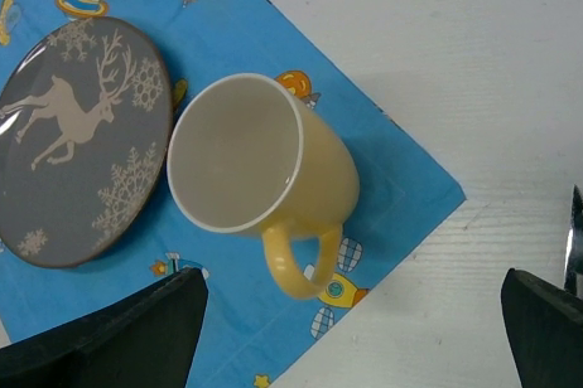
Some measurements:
remaining end effector advance to the reindeer plate at column 81, row 124? (in cm)

24.8 centimetres from the fingertips.

Camera distance of the mug at column 258, row 168? (in cm)

The mug at column 258, row 168 sits about 29.0 centimetres away.

Relative to my gripper, is the reindeer plate at column 81, row 124 on the left or the right?

Left!

Is the knife at column 579, row 262 at a distance of less than 8 centimetres from the tips of the gripper fingers?

No

For alignment with the mug at column 258, row 168, what lateral step should the arm take? (in cm)

Something like 5.5 centimetres left.

